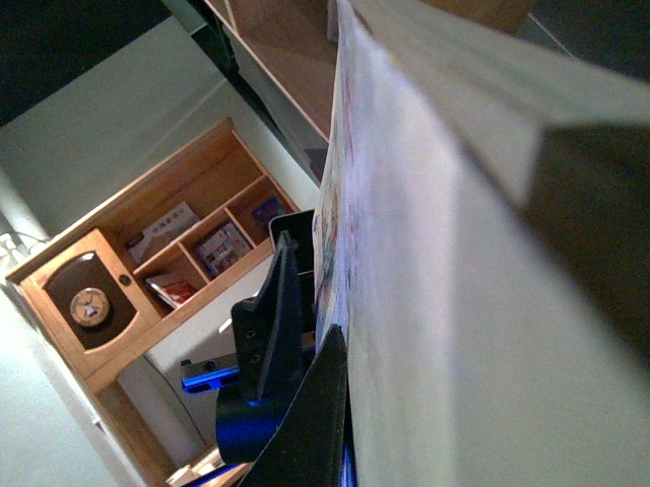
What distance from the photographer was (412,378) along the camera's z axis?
7.7 cm

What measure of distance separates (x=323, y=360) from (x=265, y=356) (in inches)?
5.70

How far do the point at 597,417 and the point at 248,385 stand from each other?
20.3 centimetres

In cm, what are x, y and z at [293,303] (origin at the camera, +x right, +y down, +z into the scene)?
(-1.7, 2.9, 21.3)

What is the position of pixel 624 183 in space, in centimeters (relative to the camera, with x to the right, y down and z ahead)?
(4.2, -0.9, 5.6)

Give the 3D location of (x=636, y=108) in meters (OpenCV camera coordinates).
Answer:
(0.056, -0.025, 0.072)

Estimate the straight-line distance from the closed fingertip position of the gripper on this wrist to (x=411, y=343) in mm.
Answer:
36

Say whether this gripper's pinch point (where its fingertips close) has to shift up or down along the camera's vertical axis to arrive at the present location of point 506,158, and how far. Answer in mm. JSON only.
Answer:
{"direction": "up", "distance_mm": 35}

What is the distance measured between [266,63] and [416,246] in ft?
2.384

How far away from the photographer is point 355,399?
0.281ft

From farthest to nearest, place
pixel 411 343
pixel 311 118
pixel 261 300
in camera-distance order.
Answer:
pixel 311 118
pixel 261 300
pixel 411 343

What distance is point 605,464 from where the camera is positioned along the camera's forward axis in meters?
0.041

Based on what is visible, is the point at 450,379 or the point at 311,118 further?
the point at 311,118

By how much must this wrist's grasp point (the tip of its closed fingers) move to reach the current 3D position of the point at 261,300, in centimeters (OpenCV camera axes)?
(-4.3, 0.7, 12.4)

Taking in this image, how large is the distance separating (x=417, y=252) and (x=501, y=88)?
0.034m

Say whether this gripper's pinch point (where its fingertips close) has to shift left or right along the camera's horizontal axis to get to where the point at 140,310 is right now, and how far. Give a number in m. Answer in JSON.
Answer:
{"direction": "left", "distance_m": 0.752}

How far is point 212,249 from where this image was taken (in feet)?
5.985

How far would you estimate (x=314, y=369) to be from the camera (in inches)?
3.13

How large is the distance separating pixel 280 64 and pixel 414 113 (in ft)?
2.315

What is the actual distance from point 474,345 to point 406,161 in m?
0.032

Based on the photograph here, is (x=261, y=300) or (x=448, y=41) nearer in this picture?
(x=448, y=41)

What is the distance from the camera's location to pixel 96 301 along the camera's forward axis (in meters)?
1.627

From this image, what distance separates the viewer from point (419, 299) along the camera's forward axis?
0.198 feet

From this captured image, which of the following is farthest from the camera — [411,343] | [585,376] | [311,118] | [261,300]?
[311,118]

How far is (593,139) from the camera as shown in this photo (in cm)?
6.3

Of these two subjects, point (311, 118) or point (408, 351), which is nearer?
point (408, 351)

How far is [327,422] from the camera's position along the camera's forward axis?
0.217ft
